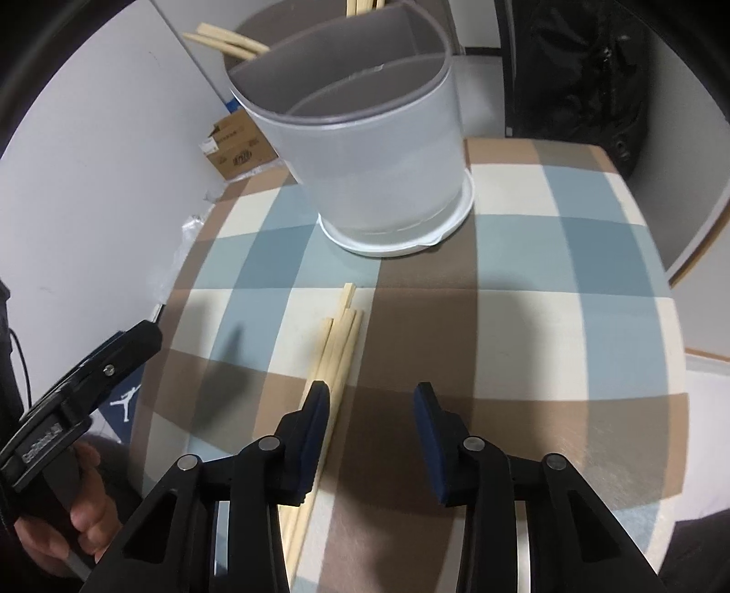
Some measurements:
Comparing how far the surface at (396, 403) and the surface at (270, 371) are from the camera, the farther is the surface at (270, 371).
The distance of the surface at (270, 371) from the surface at (544, 426) is about 17 cm.
The camera is separated from the surface at (591, 171) by 16 cm.
The depth of the surface at (544, 426) is 11 cm.
The surface at (543, 506) appears at a camera distance of 5 cm.
